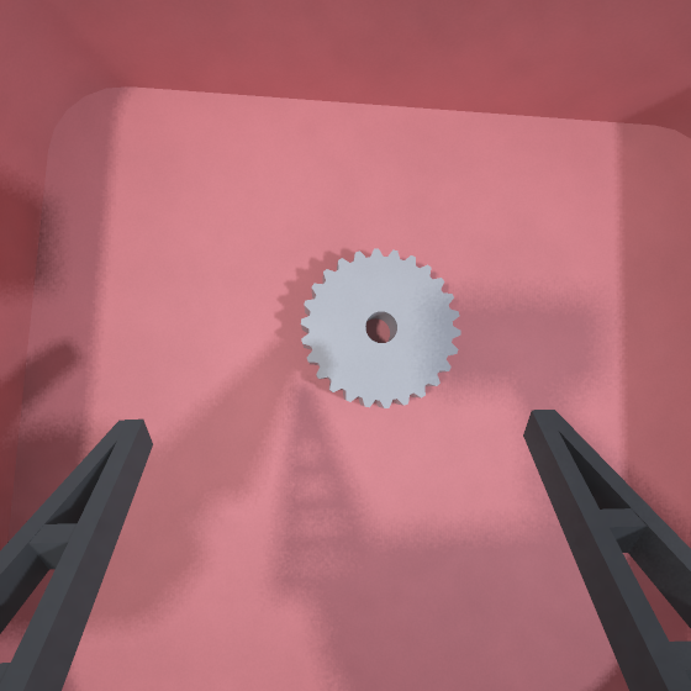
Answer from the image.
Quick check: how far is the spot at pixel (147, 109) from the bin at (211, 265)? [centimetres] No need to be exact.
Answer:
7 cm
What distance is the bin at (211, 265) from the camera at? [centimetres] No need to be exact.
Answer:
18 cm
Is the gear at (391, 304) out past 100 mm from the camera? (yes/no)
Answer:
yes
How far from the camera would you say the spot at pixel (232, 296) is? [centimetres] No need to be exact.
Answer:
18 cm
